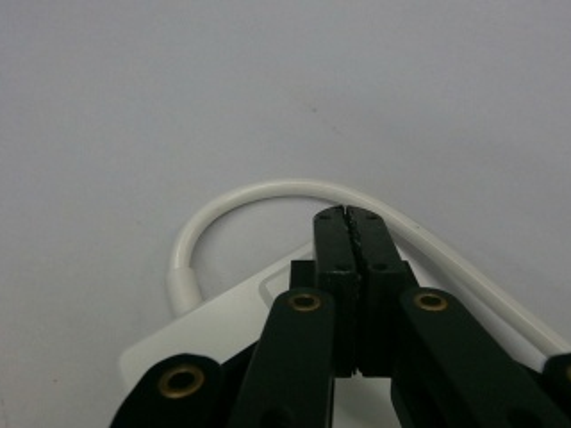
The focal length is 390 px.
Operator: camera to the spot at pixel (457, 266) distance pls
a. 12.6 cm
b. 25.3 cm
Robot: a
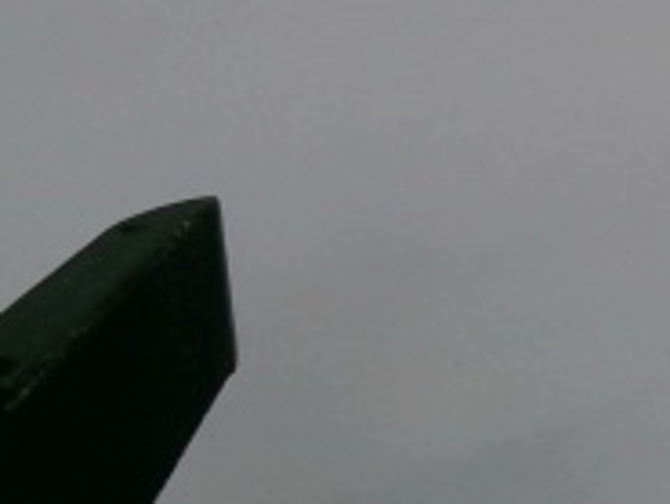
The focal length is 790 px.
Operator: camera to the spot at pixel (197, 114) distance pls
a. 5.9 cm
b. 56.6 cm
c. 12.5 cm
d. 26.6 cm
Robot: d
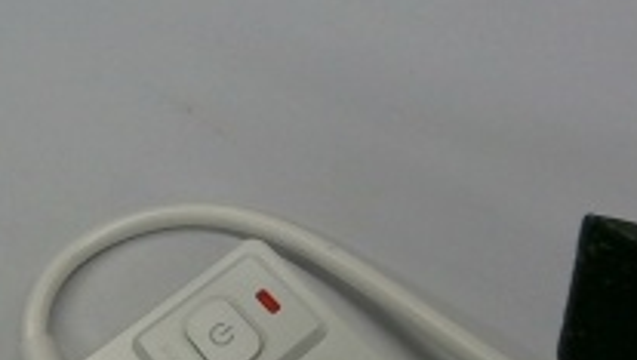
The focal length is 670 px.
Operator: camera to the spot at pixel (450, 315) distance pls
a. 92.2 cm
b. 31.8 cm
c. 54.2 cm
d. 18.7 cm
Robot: d
